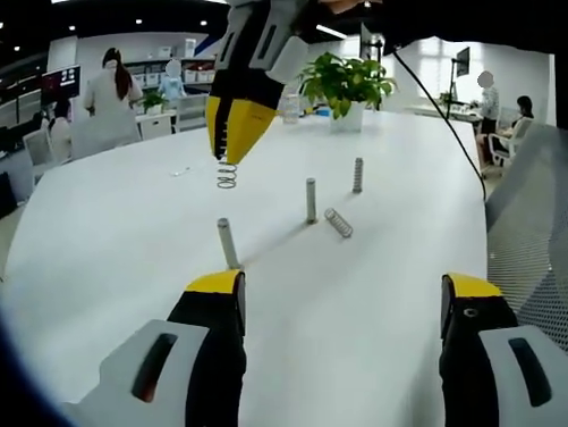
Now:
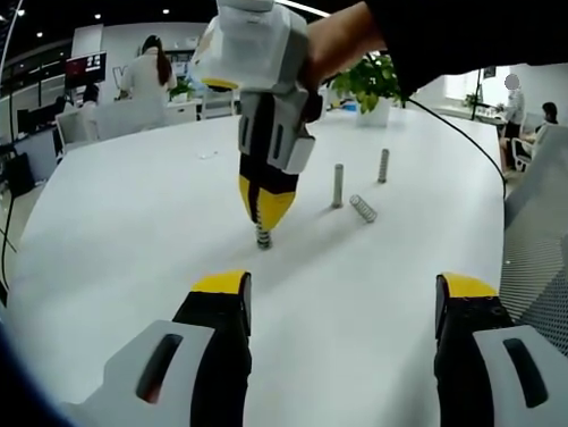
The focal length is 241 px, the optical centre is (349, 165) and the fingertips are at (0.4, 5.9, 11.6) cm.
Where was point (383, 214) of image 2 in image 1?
[359, 226]
